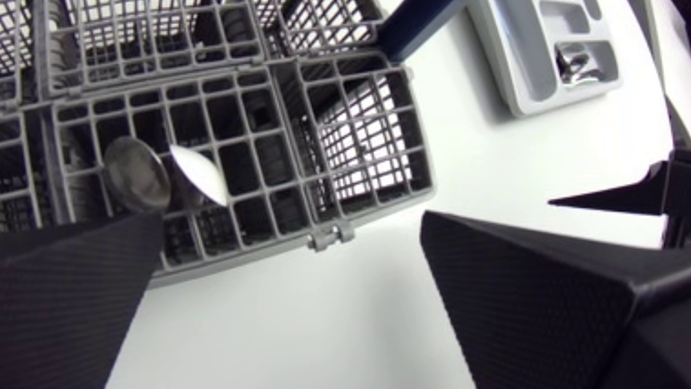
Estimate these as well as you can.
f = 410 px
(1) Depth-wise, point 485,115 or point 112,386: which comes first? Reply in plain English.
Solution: It looks like point 112,386 is nearer.
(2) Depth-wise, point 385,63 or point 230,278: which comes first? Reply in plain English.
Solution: It looks like point 385,63 is nearer.
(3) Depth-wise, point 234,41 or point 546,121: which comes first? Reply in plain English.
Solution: It looks like point 234,41 is nearer.
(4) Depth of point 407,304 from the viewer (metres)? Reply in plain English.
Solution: 0.315 m or so.
